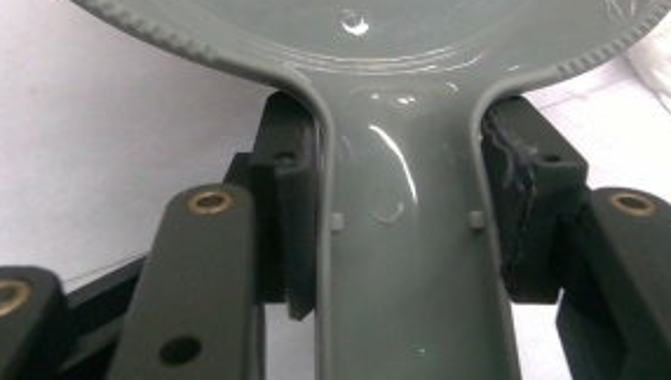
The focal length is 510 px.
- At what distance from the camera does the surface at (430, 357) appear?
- 0.084 meters.
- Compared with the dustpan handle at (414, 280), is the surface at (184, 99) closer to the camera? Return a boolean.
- False
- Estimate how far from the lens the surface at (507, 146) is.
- 0.088 meters.
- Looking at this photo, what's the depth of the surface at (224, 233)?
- 0.072 meters.
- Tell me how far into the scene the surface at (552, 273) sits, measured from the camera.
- 0.085 meters.
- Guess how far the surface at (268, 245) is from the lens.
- 0.085 meters.
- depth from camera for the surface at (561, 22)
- 0.118 meters.
